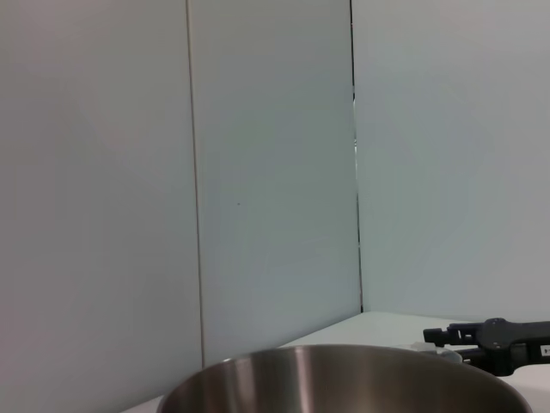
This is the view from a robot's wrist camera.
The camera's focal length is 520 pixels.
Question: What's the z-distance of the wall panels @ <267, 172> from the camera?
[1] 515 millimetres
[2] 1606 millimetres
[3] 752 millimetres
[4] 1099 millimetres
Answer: [3]

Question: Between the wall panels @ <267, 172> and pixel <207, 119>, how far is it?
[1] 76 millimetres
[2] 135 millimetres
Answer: [2]

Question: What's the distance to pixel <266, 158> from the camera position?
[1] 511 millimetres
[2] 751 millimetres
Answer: [2]

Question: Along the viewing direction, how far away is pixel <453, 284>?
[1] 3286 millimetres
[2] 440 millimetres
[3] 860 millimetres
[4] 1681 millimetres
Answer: [3]

